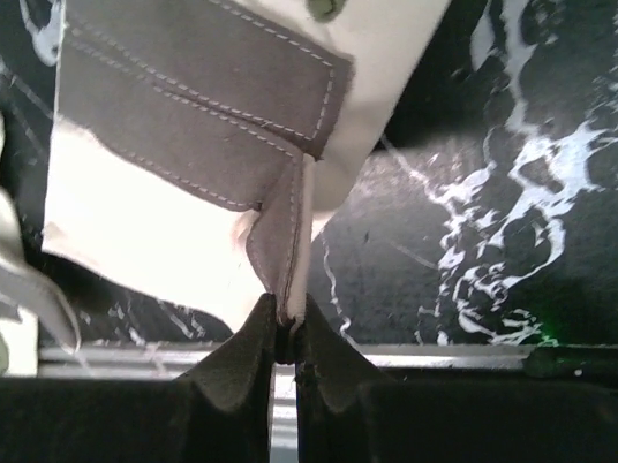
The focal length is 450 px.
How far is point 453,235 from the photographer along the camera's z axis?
195 millimetres

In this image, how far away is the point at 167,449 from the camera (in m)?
0.030

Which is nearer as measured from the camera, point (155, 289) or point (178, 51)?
point (178, 51)

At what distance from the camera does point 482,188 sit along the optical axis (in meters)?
0.181

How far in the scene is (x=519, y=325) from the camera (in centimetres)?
21.1

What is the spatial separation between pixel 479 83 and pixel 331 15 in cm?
5.7

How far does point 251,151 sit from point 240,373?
0.102 m

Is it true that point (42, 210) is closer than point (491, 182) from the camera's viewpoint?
No

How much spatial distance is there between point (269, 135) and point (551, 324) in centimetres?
15.3

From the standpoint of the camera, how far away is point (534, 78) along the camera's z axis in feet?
0.512

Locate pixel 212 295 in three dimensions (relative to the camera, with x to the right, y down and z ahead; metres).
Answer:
(-0.049, 0.032, 0.226)

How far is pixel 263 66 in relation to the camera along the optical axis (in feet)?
0.509

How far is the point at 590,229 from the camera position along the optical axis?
17.9 centimetres

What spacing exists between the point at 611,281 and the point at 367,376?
0.517 ft

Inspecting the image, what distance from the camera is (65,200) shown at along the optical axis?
0.715 ft

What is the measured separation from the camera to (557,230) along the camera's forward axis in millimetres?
182

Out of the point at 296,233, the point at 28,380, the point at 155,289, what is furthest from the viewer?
the point at 155,289

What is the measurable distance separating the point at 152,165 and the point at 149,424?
16.8 centimetres

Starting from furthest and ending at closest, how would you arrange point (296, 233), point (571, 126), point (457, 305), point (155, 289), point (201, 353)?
point (201, 353)
point (155, 289)
point (457, 305)
point (571, 126)
point (296, 233)

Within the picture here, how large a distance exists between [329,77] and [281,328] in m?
0.085

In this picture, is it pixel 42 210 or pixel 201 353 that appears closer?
pixel 42 210

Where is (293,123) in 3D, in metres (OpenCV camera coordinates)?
(-0.005, -0.037, 0.158)

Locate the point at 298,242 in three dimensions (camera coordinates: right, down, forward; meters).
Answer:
(-0.003, 0.003, 0.138)
